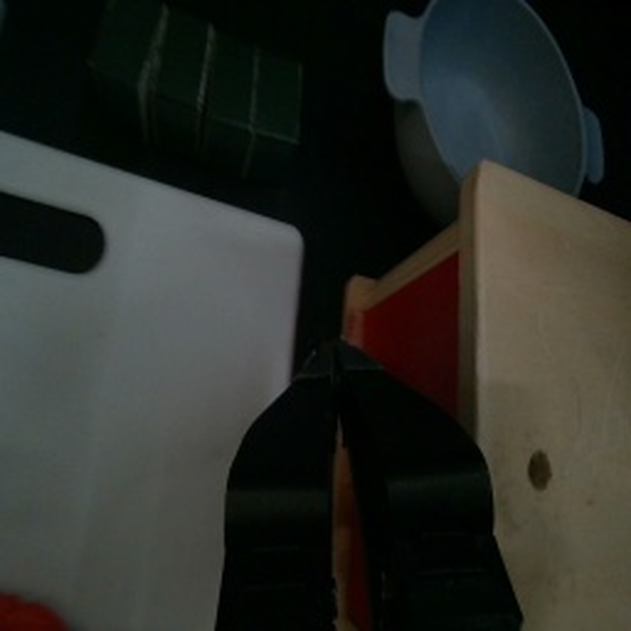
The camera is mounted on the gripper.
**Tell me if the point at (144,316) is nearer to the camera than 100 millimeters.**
no

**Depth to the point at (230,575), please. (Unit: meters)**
0.07 meters from the camera.

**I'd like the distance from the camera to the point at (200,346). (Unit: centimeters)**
Around 21 centimeters.

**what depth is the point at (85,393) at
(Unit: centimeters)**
Roughly 19 centimeters.

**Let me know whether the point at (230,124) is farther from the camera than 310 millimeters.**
no

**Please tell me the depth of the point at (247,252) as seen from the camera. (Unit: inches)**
9 inches.

